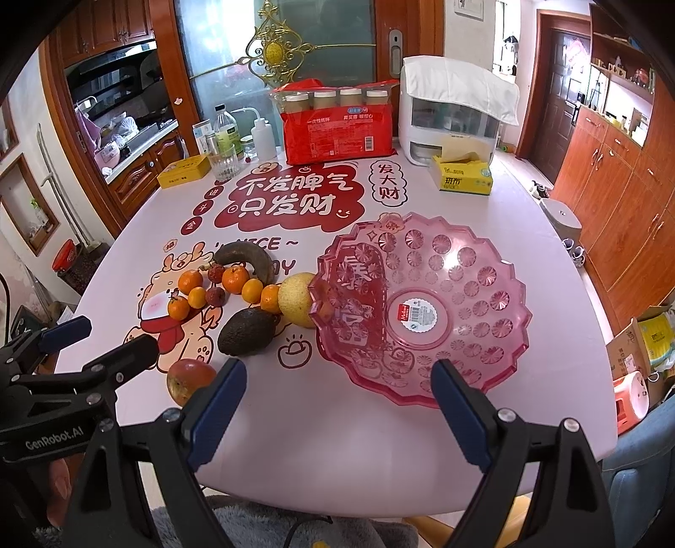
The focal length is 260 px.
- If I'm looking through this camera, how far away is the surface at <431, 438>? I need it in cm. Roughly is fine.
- 25 cm
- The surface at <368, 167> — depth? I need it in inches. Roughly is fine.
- 24 in
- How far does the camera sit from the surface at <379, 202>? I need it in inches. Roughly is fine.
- 20 in
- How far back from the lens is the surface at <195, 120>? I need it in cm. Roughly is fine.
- 65 cm
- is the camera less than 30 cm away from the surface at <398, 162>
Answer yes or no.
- No
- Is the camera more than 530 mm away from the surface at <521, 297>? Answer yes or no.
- No
